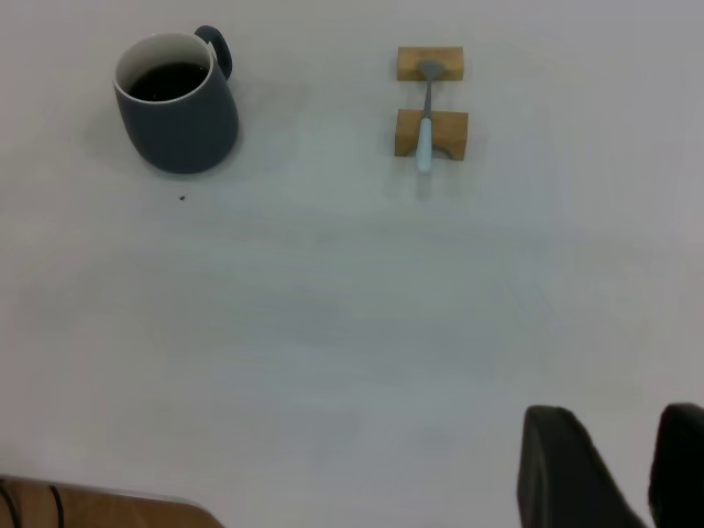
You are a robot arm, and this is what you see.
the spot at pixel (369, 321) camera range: 515 millimeters.
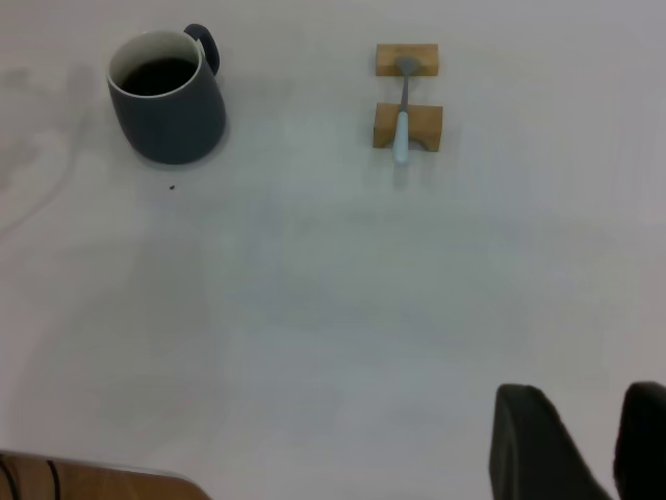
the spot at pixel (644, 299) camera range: 515 millimeters.
